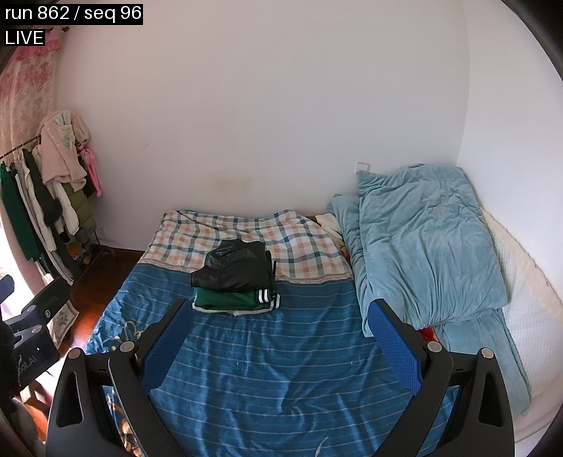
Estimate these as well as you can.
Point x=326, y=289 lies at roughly 101 cm from the camera.
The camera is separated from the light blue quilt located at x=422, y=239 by 89 cm.
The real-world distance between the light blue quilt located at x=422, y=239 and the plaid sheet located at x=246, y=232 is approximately 102 cm.
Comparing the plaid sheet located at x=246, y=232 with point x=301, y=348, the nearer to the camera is point x=301, y=348.
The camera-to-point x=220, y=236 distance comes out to 133 cm.
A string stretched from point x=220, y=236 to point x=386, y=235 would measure 97 cm.
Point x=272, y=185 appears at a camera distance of 135 cm.
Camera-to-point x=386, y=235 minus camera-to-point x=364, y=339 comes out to 22 cm.
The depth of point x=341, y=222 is 117 cm.
